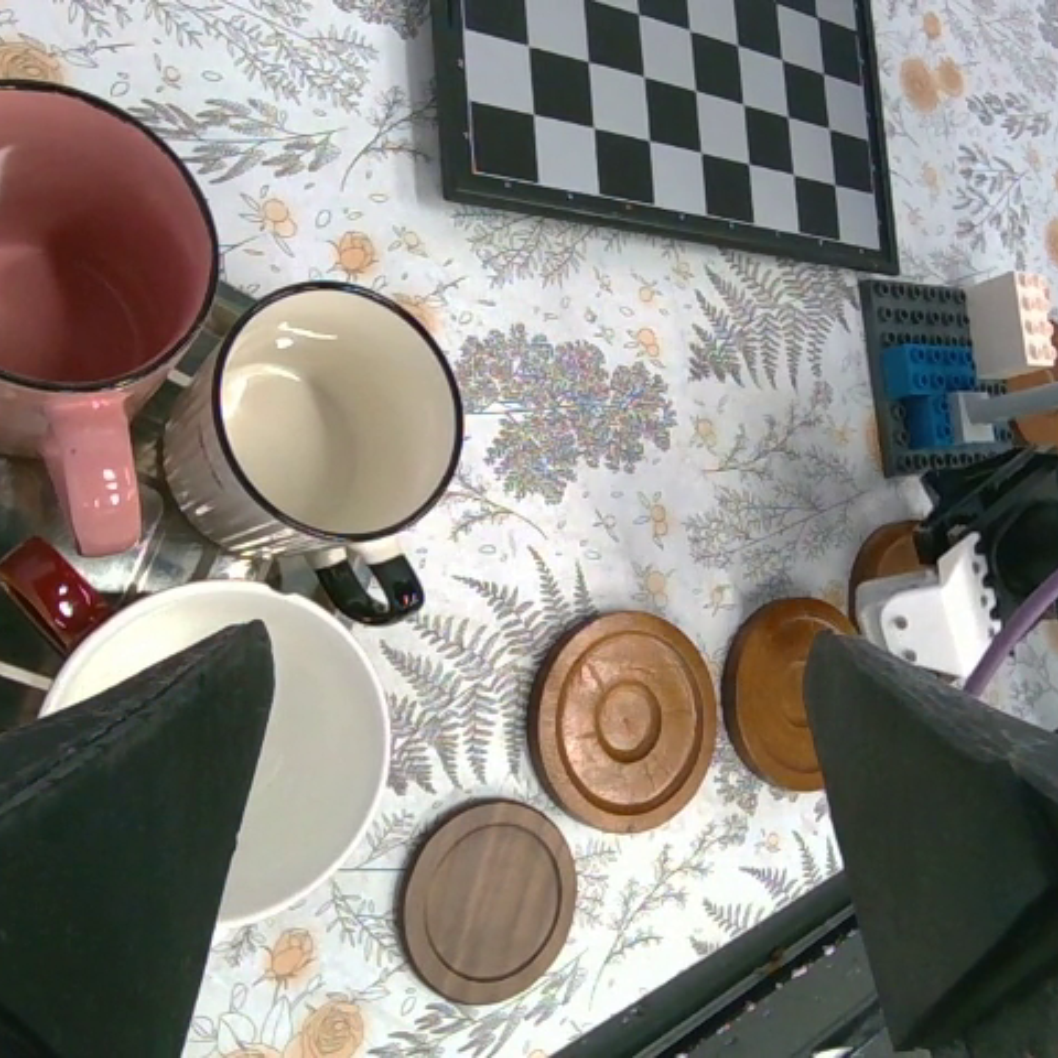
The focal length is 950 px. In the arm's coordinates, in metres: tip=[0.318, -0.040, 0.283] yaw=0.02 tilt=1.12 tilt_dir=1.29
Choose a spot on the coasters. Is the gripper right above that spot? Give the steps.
Coasters: pixel (624, 721)
Spot straight below the gripper: (202, 678)
Gap right in the picture ≈ 0.203 m
Gap up in the picture ≈ -0.019 m
Picture right, in the arm's axes = (cos(yaw), sin(yaw)) = (cos(0.02), sin(0.02)) = (1.000, 0.020)
Picture up, in the arm's axes = (-sin(yaw), cos(yaw)) = (-0.020, 1.000)
Move = gap right × picture right + gap up × picture up = 0.203 × (1.000, 0.020) + (-0.019) × (-0.020, 1.000) = (0.203, -0.015) m
Goal = tip + move = (0.318, -0.040) + (0.203, -0.015) = (0.521, -0.055) m
Distance to move = √(0.203² + (-0.015)²) = 0.204 m
Lined up (within 0.02 m)? 0.204 ≥ 0.02, so no
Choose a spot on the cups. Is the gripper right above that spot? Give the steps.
Cups: pixel (45, 265)
Spot straight below the gripper: (202, 678)
Gap right in the picture ≈ -0.069 m
Gap up in the picture ≈ 0.152 m
Picture right, in the arm's axes = (cos(yaw), sin(yaw)) = (cos(0.02), sin(0.02)) = (1.000, 0.020)
Picture up, in the arm's axes = (-sin(yaw), cos(yaw)) = (-0.020, 1.000)
Move = gap right × picture right + gap up × picture up = -0.069 × (1.000, 0.020) + 0.152 × (-0.020, 1.000) = (-0.072, 0.151) m
Goal = tip + move = (0.318, -0.040) + (-0.072, 0.151) = (0.246, 0.111) m
Distance to move = √((-0.072)² + 0.151²) = 0.167 m
Lined up (within 0.02 m)? 0.167 ≥ 0.02, so no
